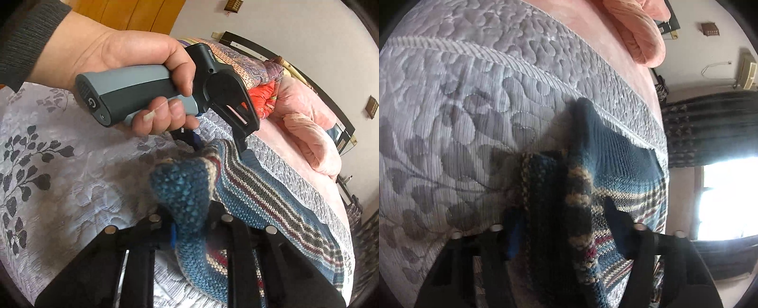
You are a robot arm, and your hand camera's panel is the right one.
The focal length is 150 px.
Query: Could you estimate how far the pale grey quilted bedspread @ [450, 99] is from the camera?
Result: That's 7 centimeters.
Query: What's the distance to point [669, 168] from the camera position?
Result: Roughly 198 centimeters.
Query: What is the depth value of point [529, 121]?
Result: Approximately 12 centimeters.
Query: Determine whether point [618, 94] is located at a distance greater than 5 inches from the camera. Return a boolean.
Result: True
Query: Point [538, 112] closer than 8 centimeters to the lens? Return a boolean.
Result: False
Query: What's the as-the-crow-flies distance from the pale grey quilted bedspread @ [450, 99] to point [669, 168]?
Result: My estimate is 260 centimeters.
